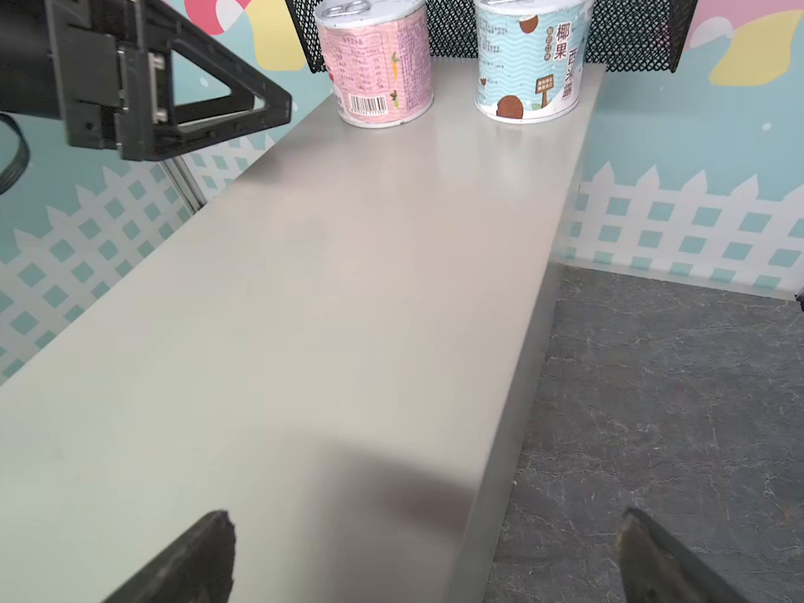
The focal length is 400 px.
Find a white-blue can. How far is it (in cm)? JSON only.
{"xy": [534, 12], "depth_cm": 22.2}
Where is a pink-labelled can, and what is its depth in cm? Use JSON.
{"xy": [373, 19], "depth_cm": 24.8}
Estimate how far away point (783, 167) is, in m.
0.503
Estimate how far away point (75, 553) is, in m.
0.128
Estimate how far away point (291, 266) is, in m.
0.204
